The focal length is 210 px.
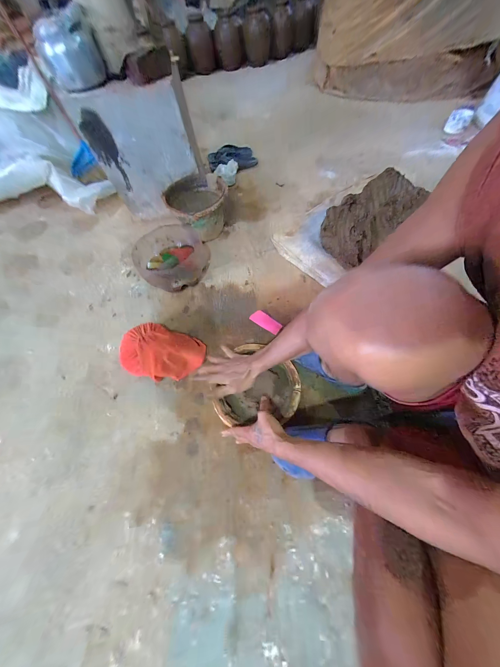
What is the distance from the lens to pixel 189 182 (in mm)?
865

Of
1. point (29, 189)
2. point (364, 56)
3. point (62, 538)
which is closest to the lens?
point (62, 538)

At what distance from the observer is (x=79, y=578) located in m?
0.445

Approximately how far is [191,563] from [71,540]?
10.83 inches

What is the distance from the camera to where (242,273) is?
80.0 cm

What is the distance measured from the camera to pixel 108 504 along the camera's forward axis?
498 mm

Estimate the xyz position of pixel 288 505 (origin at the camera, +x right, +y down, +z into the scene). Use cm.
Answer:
(8.8, 39.1, 48.3)

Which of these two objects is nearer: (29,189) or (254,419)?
(254,419)

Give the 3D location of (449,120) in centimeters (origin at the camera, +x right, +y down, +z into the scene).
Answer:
(102.4, -109.3, 108.6)

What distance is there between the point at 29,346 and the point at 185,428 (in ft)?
2.128

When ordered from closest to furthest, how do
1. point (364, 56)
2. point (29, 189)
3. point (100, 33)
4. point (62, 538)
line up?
1. point (62, 538)
2. point (100, 33)
3. point (29, 189)
4. point (364, 56)

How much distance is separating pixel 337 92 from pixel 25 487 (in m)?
2.713

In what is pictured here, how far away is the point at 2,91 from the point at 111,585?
175.4cm

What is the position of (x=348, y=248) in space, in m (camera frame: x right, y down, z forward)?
(0.350, -0.301, 0.754)

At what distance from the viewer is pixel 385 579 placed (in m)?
0.217

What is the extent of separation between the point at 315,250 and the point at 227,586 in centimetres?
95.1

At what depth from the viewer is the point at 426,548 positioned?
0.227m

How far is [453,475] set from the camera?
232 mm

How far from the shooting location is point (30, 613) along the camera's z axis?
42.1 cm

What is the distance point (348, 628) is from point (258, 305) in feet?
2.478

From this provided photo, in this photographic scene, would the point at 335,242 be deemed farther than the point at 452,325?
Yes

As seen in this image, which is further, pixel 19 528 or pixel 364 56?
pixel 364 56

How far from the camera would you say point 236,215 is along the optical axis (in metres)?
0.951
